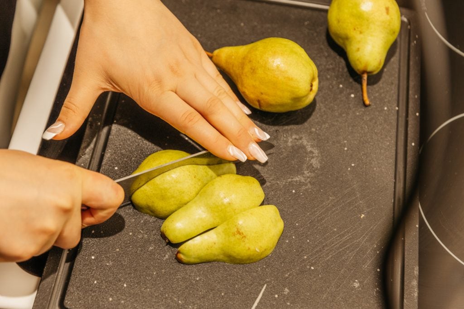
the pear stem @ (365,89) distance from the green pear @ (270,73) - 95 millimetres.
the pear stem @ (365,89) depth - 569 millimetres.
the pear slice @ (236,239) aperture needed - 36 millimetres.
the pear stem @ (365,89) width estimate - 4 millimetres.
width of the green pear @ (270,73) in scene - 61 millimetres.
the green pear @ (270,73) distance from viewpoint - 528 millimetres.
